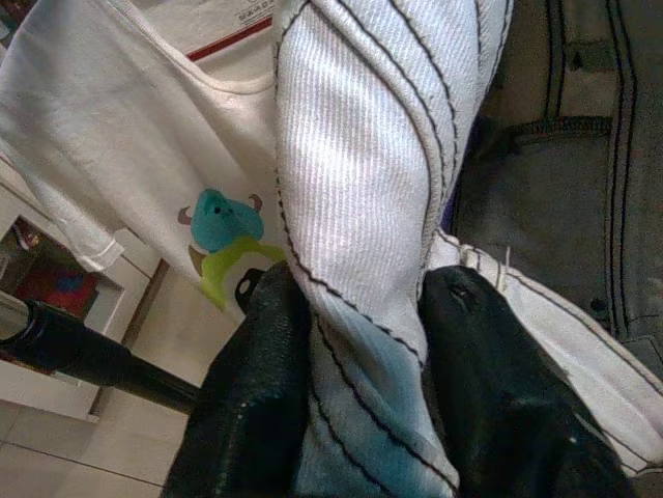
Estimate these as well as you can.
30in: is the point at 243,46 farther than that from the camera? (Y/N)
N
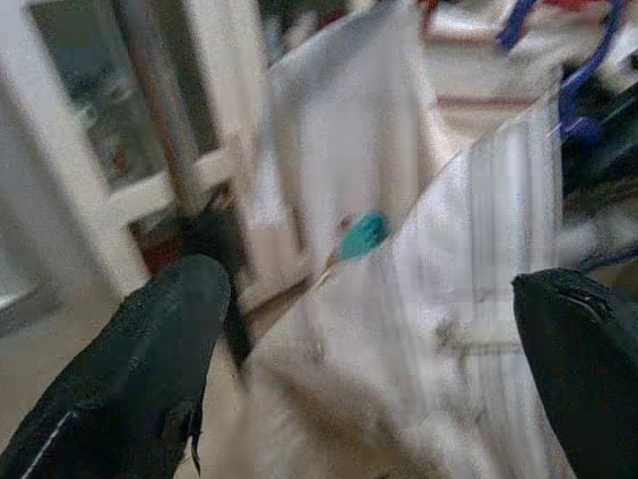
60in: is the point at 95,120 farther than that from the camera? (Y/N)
N
